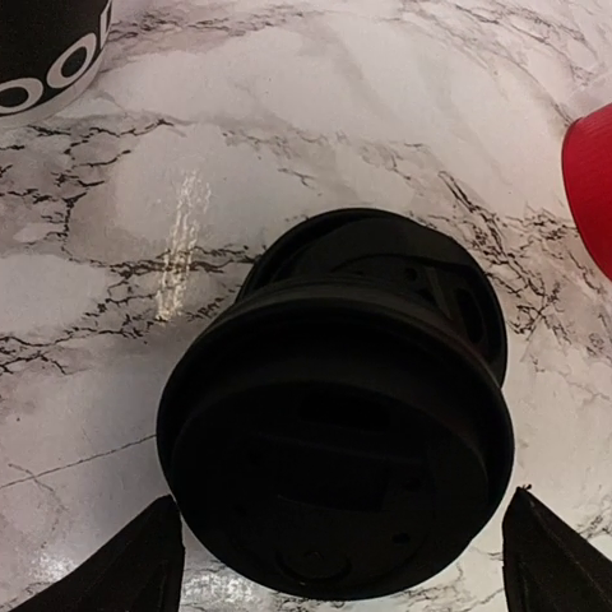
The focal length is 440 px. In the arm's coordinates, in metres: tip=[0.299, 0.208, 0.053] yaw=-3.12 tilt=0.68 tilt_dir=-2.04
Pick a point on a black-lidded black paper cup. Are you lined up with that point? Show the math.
Black-lidded black paper cup: at (19, 58)
Going straight down, the gripper lands at: (343, 525)
Offset right in the picture: about -0.086 m
Offset up in the picture: about 0.111 m
Picture right, in the arm's axes = (cos(yaw), sin(yaw)) = (cos(-3.12), sin(-3.12)) = (-1.000, -0.022)
Picture up, in the arm's axes = (-sin(yaw), cos(yaw)) = (0.022, -1.000)
Move = offset right * picture right + offset up * picture up = -0.086 * (-1.000, -0.022) + 0.111 * (0.022, -1.000) = (0.088, -0.109) m
New position = tip + move = (0.299, 0.208) + (0.088, -0.109) = (0.387, 0.099) m
Length of the move = sqrt(0.088^2 + (-0.109)^2) = 0.140 m
Lined up (within 0.02 m)? 0.140 >= 0.02, so no
